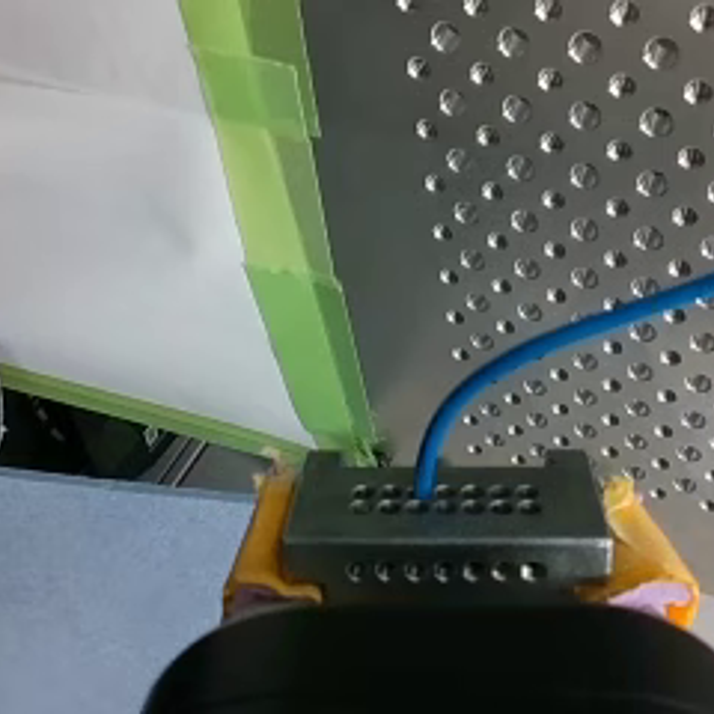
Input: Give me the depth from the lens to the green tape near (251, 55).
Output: about 284 mm
